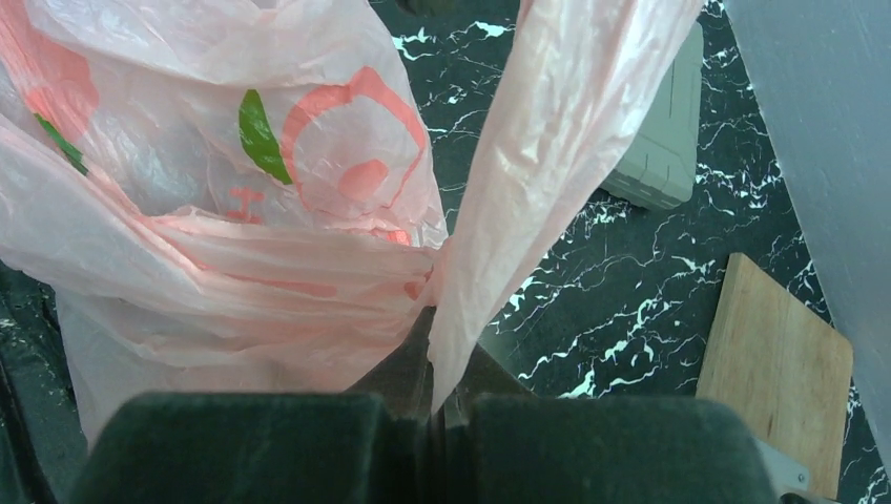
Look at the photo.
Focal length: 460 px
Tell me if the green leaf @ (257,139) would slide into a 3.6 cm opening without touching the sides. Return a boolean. true
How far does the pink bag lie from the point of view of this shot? 19 cm
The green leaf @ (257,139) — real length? 3 cm
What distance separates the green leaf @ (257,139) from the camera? 20 cm
